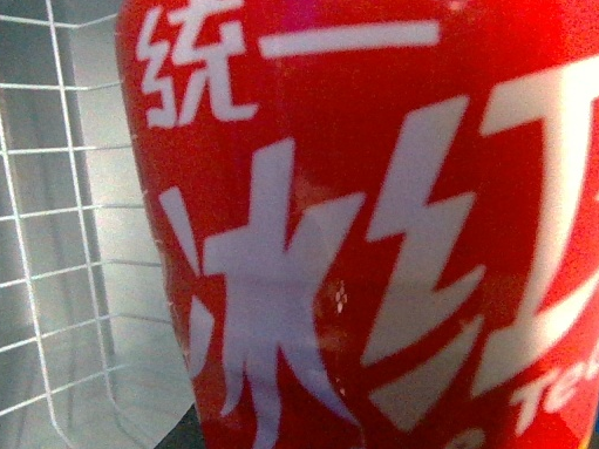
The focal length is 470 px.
Please report the distance between the lens and the spot at [267, 315]. [cm] Answer in a sentence. Answer: The image puts the spot at [267, 315] at a depth of 6.8 cm.
Is the spot at [515, 182] less than 12 cm out from the lens? Answer: yes
I'd like the distance from the camera to the spot at [399, 182]. [cm] Answer in a sentence. Answer: The estimated depth of the spot at [399, 182] from the camera is 6.2 cm.
Looking at this photo, what's the depth of the spot at [502, 333]? [cm] Answer in a sentence. Answer: The spot at [502, 333] has a depth from the camera of 6.6 cm.
The spot at [515, 182] from the spot at [267, 315], distance? [cm] Answer in a sentence. Answer: As the crow flies, the spot at [515, 182] to the spot at [267, 315] is 4.0 cm.
Estimate the distance that separates the spot at [451, 235] and the spot at [502, 333]. [cm] Answer in a sentence. Answer: In the real scene, the spot at [451, 235] and the spot at [502, 333] are separated by 1.7 cm, point to point.
Estimate depth: the spot at [431, 69]. [cm] Answer in a sentence. Answer: From the lens, the spot at [431, 69] is about 6.0 cm away.
Please tell me the depth of the spot at [451, 235] as seen from the camera. [cm] Answer in a sentence. Answer: From the look of it, the spot at [451, 235] is 6.3 cm from the camera.
